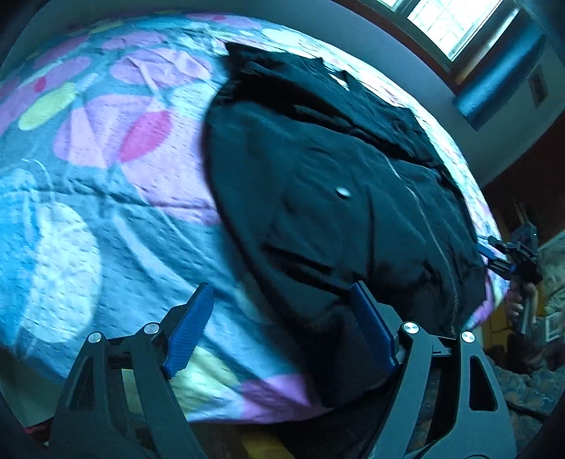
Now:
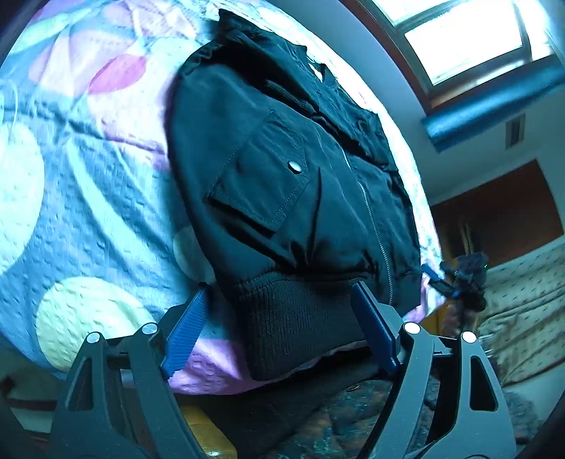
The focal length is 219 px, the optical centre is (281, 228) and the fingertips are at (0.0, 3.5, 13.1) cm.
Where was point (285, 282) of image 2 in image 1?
[350, 314]
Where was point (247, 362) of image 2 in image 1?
[317, 393]
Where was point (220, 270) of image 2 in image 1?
[285, 313]
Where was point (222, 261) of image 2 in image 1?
[286, 304]
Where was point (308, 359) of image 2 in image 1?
[377, 381]
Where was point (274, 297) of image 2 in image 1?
[339, 330]
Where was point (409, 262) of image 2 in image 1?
[470, 259]
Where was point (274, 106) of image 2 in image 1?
[309, 131]
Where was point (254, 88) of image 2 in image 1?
[284, 117]
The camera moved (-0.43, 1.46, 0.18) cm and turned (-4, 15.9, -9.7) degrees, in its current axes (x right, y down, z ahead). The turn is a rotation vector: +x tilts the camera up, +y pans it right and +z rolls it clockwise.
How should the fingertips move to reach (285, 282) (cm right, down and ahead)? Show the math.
In image 1: (350, 314)
Lens distortion: too large to triangulate
Depth by eye ≈ 13.5 cm
Right of the camera ≈ 0.3 cm
Down from the camera ≈ 3.5 cm
Offset = (right, down, depth) - fingertips = (0.3, 3.5, 13.5) - (0.0, 3.5, 13.1) = (0.3, 0.0, 0.4) cm
Between the fingers? yes
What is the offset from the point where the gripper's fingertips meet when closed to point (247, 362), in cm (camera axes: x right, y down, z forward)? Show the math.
In image 1: (317, 393)
Lens distortion: too large to triangulate
Depth by eye ≈ 11.5 cm
Right of the camera ≈ -2.1 cm
Down from the camera ≈ 8.3 cm
Offset = (right, down, depth) - fingertips = (-2.1, 8.3, 11.5) - (0.0, 3.5, 13.1) = (-2.1, 4.8, -1.6) cm
Between the fingers? no
